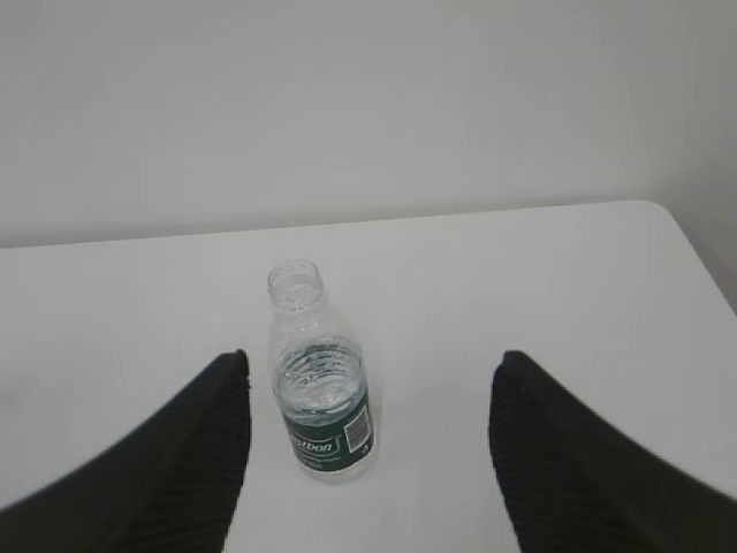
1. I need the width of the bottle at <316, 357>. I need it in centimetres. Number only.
5.5
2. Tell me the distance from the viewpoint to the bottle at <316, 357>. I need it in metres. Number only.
0.339
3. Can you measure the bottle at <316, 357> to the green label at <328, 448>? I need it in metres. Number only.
0.063
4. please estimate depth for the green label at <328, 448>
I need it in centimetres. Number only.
35.7
